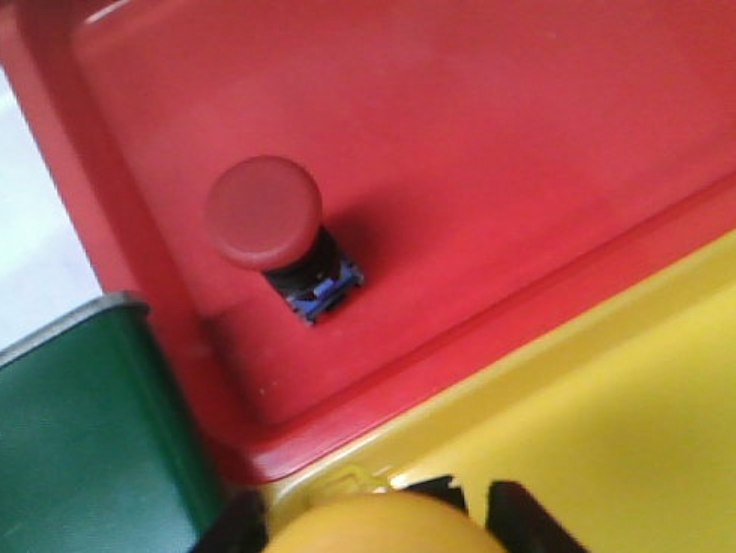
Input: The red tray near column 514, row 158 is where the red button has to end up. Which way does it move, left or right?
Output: right
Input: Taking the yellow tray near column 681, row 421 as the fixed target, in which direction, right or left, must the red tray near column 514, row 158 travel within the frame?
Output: right
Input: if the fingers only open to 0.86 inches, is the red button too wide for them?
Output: yes
